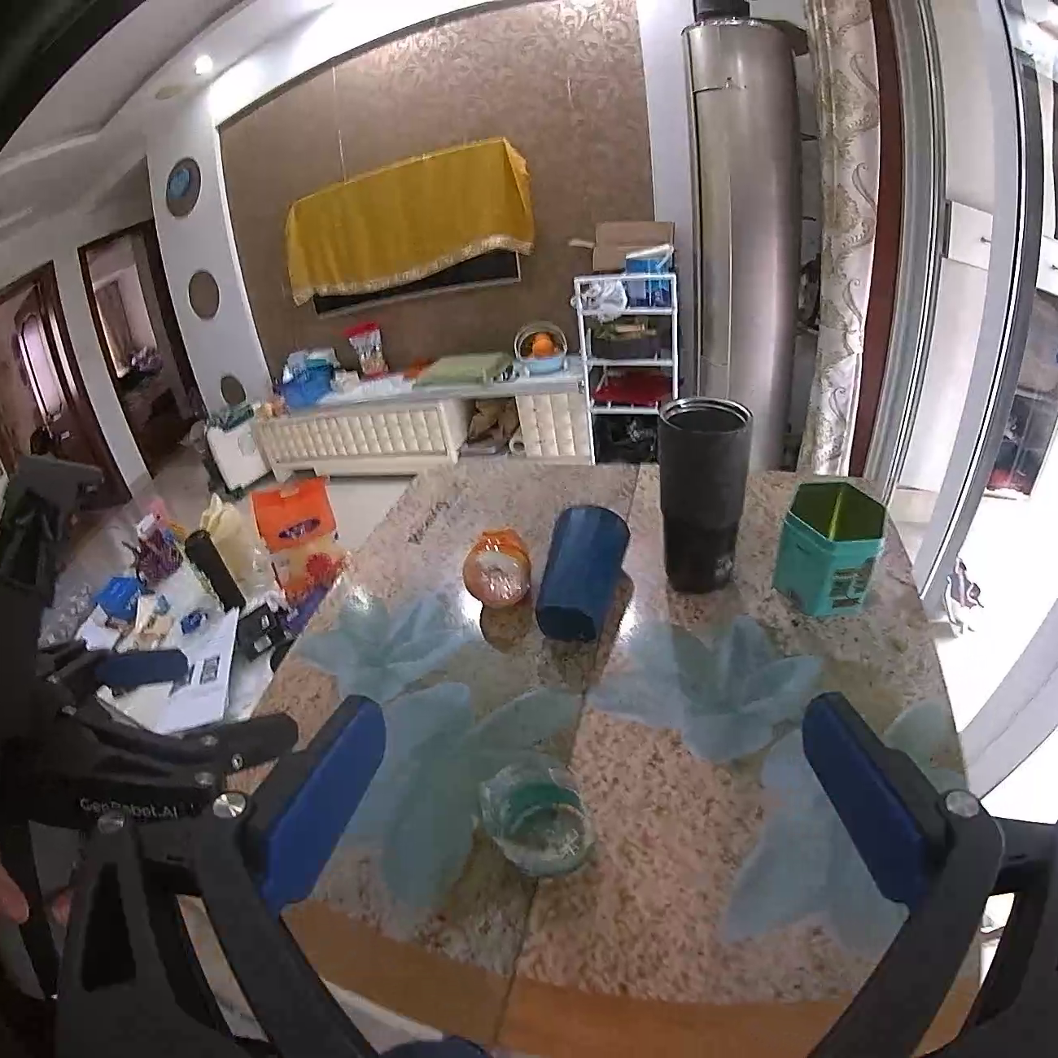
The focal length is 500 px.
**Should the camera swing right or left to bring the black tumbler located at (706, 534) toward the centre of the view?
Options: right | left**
right

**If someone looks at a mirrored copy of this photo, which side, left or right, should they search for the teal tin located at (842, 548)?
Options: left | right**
left

